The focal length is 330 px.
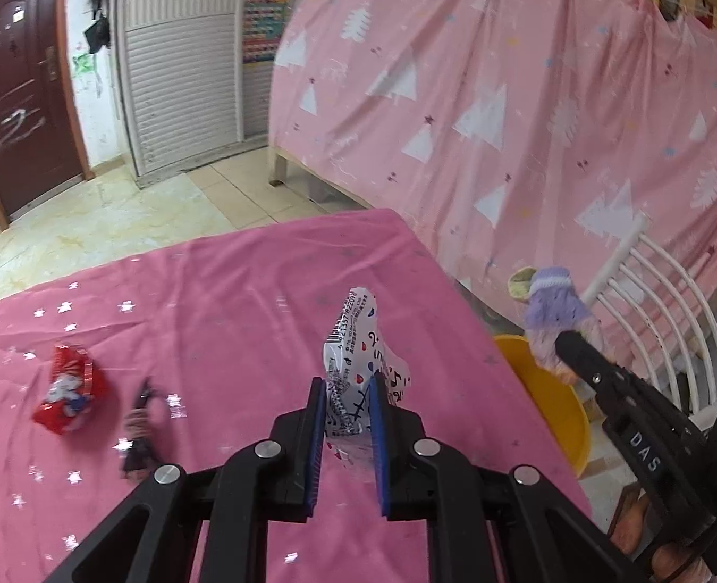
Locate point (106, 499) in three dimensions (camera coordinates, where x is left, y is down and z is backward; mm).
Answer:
(164, 134, -131)

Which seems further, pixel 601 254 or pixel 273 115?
pixel 273 115

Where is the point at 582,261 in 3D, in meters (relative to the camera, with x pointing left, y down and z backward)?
(-0.726, -0.105, -0.873)

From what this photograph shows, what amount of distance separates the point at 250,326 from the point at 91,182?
2.520m

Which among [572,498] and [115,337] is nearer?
[572,498]

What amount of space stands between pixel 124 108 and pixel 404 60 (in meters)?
1.529

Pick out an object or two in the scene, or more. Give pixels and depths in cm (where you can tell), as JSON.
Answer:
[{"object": "red wrapper", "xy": [68, 391]}, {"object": "small dark scrap", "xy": [140, 433], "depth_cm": 15.5}, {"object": "white chair", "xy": [664, 306]}, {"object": "purple wrapper", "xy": [555, 306], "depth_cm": 17.5}, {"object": "yellow bin", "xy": [552, 407], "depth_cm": 40.6}, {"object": "pink tablecloth", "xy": [238, 290], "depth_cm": 27.0}]

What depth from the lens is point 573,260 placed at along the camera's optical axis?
890 mm

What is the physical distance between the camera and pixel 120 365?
0.201m

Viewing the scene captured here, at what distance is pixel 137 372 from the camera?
201mm

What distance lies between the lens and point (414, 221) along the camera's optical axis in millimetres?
1173

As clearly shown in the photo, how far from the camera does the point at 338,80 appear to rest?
1.165 metres

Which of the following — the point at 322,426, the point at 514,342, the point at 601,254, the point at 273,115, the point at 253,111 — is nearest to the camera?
the point at 322,426

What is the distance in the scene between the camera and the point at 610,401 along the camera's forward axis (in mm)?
120

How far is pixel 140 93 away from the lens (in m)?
1.281

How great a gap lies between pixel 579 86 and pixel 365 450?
42.71 inches

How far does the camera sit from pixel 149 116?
1418 millimetres

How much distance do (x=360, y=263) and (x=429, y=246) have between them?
88.9 centimetres
